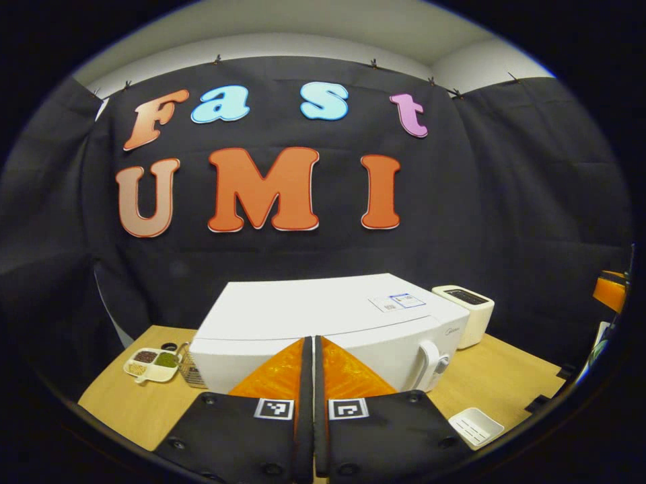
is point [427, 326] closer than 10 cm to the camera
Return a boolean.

False

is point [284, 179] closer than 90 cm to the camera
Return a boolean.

True

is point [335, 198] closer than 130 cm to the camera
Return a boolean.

True

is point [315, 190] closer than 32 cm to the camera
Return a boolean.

False

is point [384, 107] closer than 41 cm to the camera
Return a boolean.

False

